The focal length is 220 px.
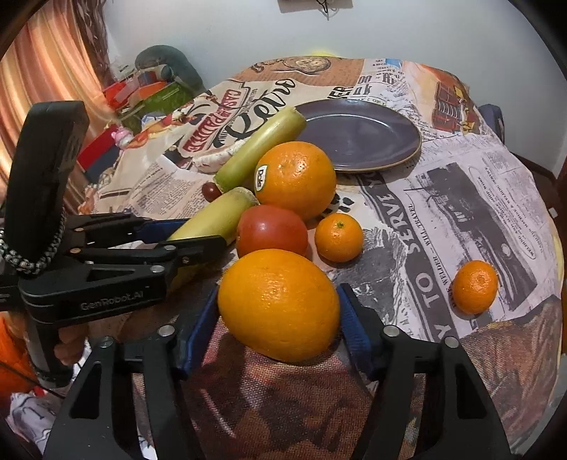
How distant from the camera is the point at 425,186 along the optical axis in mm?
182

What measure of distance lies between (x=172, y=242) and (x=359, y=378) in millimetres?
141

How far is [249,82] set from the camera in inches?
17.92

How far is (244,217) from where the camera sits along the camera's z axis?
143 mm

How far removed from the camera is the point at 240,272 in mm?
96

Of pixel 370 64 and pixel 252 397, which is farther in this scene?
pixel 370 64

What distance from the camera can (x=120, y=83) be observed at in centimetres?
109.9

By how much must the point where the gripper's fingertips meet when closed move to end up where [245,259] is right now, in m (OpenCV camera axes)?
(-0.016, -0.025, -0.026)

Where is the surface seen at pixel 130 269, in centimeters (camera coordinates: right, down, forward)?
(-6.9, 1.7, 8.6)

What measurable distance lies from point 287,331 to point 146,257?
82 millimetres

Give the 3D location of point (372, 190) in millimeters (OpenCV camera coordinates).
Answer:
(89, -40, 187)

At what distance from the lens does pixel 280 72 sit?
444 millimetres

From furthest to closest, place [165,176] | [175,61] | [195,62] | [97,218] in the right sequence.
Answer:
[195,62], [175,61], [165,176], [97,218]

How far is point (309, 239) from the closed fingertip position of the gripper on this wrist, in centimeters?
5.4

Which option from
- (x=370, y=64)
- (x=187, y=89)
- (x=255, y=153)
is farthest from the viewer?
(x=187, y=89)

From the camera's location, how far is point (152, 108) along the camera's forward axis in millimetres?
1103

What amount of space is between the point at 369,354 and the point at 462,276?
10.4 centimetres

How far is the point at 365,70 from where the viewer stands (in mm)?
400

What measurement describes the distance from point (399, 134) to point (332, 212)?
0.515 feet

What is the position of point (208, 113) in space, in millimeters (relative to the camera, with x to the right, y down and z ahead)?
(-144, -254, 396)

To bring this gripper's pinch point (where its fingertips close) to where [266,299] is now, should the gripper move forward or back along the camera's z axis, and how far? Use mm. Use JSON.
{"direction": "back", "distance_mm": 44}

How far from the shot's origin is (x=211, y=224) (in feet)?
0.531

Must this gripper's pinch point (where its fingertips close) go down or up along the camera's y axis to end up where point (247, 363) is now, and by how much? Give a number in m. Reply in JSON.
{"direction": "down", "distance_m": 0.038}

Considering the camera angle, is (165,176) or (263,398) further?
(165,176)

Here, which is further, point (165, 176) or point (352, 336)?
point (165, 176)

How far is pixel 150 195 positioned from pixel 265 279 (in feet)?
0.792

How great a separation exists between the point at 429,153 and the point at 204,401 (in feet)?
1.031
